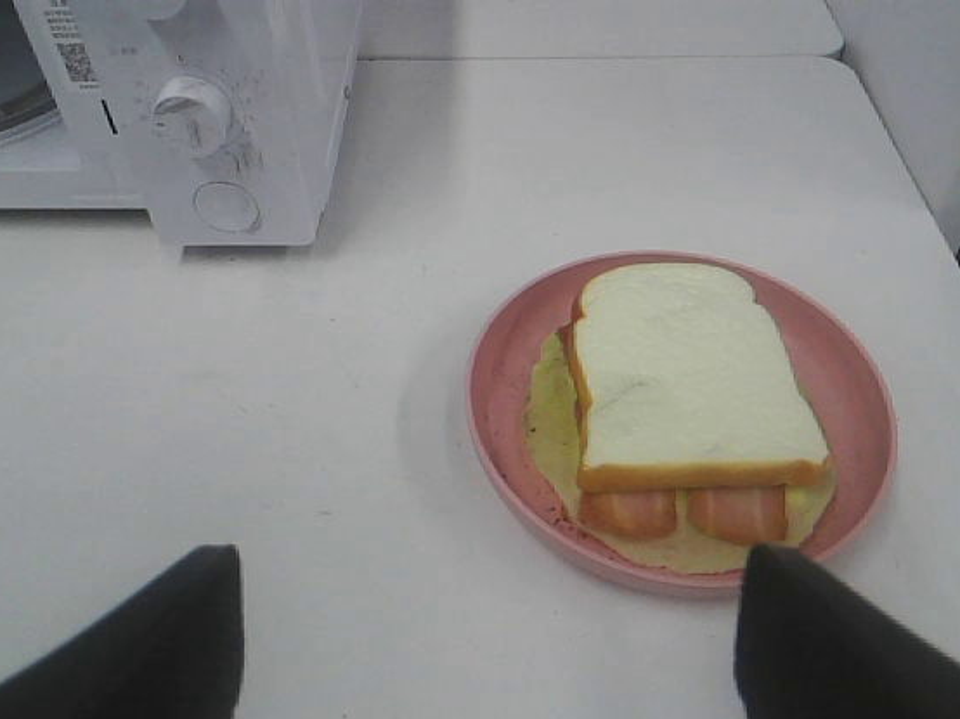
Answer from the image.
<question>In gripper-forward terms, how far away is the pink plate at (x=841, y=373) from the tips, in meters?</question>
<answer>Approx. 0.320 m.</answer>
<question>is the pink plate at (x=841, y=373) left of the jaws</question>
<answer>no</answer>
